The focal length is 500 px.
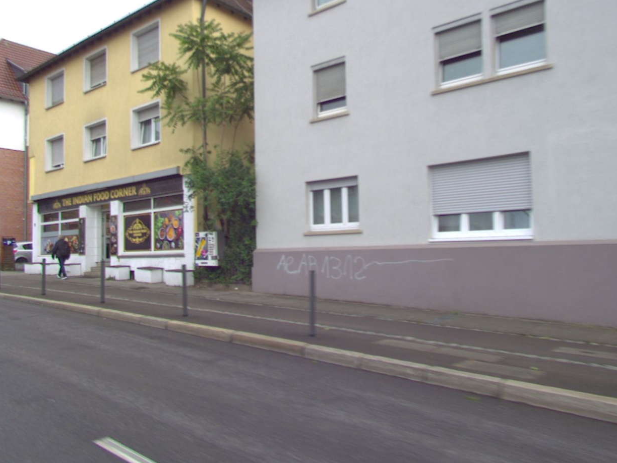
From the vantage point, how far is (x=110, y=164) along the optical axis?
63.0 feet

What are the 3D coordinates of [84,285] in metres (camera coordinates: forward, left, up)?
(17.18, 7.67, -1.79)

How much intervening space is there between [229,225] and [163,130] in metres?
4.14

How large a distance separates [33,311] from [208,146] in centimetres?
733

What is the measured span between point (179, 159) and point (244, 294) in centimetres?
524

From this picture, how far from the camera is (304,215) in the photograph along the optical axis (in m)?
13.3

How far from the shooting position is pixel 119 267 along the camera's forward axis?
18673mm

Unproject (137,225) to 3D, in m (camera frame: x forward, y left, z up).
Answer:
(18.48, 6.29, 0.22)

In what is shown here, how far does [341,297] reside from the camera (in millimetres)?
12296

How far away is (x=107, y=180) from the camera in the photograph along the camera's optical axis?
19.3 meters

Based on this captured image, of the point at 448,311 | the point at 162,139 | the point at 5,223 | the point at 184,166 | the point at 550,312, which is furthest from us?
the point at 5,223

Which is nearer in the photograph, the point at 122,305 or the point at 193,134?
the point at 122,305

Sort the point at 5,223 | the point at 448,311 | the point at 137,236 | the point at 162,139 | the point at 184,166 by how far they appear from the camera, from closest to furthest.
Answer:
1. the point at 448,311
2. the point at 184,166
3. the point at 162,139
4. the point at 137,236
5. the point at 5,223

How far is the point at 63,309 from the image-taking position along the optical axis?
1102cm

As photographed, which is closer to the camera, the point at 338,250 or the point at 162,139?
the point at 338,250

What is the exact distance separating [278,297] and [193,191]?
3.71 m

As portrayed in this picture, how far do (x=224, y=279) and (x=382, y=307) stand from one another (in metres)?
5.76

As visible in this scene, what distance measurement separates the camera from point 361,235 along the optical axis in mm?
12126

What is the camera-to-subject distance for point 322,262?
41.7 ft

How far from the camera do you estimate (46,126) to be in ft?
74.7

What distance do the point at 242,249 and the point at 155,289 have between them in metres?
3.46

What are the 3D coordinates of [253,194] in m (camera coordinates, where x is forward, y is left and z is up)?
(13.61, 1.49, 0.98)

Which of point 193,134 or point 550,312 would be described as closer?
point 550,312
